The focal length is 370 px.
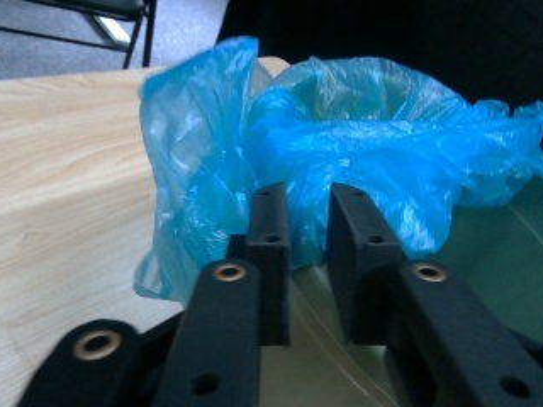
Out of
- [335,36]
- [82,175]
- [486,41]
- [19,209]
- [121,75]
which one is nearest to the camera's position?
[19,209]

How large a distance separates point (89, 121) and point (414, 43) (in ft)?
3.909

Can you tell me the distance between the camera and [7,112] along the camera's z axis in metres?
0.348

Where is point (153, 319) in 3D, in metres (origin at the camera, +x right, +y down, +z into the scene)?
(-0.088, 0.087, 0.276)

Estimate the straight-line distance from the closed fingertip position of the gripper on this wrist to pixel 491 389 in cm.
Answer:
7.1

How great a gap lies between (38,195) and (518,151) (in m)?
0.345

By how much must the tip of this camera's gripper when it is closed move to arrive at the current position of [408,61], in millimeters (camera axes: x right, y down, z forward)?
(468, -498, 1172)

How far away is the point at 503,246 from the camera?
247 mm

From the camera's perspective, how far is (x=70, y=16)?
154.9cm

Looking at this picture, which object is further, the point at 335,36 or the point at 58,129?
the point at 335,36

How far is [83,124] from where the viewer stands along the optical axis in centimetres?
37.6

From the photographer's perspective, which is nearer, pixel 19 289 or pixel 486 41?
pixel 19 289

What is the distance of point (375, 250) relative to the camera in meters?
0.076

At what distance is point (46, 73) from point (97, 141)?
1170 mm

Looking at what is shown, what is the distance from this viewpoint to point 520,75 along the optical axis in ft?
3.500

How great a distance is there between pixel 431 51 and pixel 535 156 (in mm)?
1186

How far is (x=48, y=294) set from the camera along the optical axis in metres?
0.259

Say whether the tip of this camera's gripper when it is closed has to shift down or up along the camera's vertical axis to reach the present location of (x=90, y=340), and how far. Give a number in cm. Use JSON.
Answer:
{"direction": "down", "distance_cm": 1.9}

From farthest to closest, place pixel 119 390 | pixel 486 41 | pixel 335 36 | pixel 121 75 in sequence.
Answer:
pixel 335 36 → pixel 486 41 → pixel 121 75 → pixel 119 390

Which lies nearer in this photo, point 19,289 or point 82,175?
point 19,289

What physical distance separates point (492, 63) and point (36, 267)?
50.34 inches

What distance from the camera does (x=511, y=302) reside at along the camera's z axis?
23.7cm

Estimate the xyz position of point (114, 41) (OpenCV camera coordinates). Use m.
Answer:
(-0.644, -0.665, 1.507)

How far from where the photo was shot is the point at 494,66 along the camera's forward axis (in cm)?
110.5

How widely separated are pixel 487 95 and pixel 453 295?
1.302m

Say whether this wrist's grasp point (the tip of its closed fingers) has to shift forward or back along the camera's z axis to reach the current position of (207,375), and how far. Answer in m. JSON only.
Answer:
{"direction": "back", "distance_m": 0.063}

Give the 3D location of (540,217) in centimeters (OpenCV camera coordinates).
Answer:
(17.0, 0.9, 23.1)
